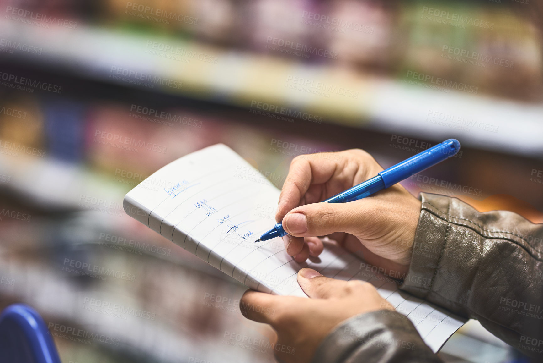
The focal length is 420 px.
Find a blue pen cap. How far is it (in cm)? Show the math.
Position in the image: (420, 162)
Edge pixels: (383, 180), (459, 142)
Span in the image = sqrt((459 - 383)**2 + (180 - 142)**2) = 85 px
Real span ~ 5.4 cm
Distance from the camera = focal length * real span / span in the image = 420 * 5.4 / 85 = 26.7 cm
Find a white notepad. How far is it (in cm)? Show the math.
Position in the image: (240, 217)
Edge pixels: (147, 179), (452, 331)
Span in the image = sqrt((452 - 147)**2 + (331 - 179)**2) = 341 px
Real span ~ 20.4 cm
Distance from the camera = focal length * real span / span in the image = 420 * 20.4 / 341 = 25.1 cm
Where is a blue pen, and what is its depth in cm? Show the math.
Position in the image: (385, 178)
Edge pixels: (256, 240), (458, 144)
Span in the image = sqrt((458 - 256)**2 + (240 - 144)**2) = 224 px
Real span ~ 14.0 cm
Distance from the camera = focal length * real span / span in the image = 420 * 14.0 / 224 = 26.2 cm
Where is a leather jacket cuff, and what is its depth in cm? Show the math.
Position in the image: (438, 257)
Edge pixels: (430, 194), (443, 306)
Span in the image = sqrt((443 - 430)**2 + (306 - 194)**2) = 113 px
Real span ~ 6.8 cm
Distance from the camera = focal length * real span / span in the image = 420 * 6.8 / 113 = 25.3 cm
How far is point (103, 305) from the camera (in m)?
0.32
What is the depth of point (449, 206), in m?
0.27
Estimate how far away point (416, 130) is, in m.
0.35
